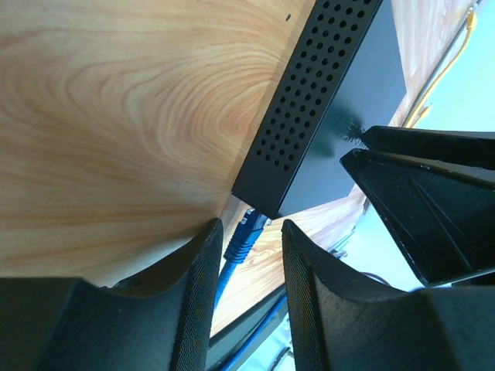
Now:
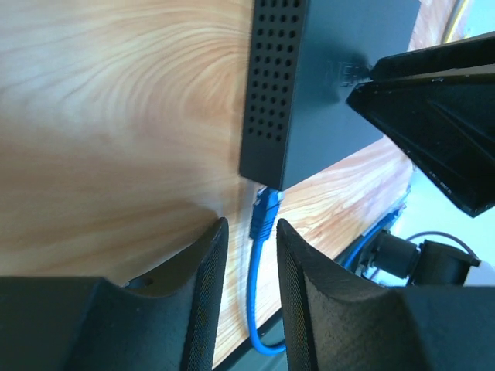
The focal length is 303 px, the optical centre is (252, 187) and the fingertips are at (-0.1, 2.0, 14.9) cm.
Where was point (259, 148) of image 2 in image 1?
[263, 171]
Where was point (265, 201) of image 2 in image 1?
[252, 222]
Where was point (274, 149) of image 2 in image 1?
[279, 176]
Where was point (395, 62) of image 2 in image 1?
[386, 133]
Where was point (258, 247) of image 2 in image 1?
[230, 269]
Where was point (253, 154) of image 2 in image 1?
[256, 175]
